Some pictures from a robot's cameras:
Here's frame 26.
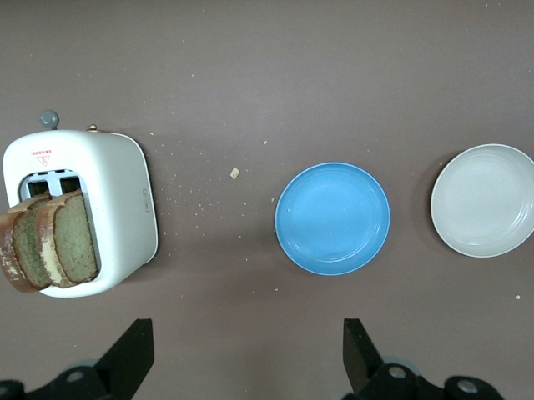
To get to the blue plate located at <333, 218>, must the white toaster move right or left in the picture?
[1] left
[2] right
2
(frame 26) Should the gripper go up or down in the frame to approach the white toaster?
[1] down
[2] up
2
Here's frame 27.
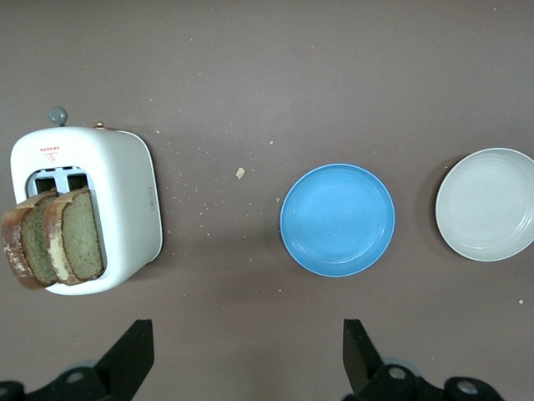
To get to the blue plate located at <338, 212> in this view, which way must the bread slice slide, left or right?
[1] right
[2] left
1
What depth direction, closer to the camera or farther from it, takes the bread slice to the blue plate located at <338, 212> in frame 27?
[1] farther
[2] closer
1
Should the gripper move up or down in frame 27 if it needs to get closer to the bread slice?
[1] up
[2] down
1
